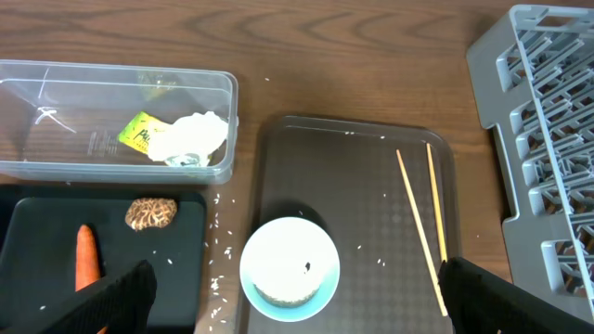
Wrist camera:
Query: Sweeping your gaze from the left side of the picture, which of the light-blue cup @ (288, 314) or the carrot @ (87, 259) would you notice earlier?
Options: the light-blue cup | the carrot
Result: the carrot
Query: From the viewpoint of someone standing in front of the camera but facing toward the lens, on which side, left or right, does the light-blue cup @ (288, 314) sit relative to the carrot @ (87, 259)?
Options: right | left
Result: left
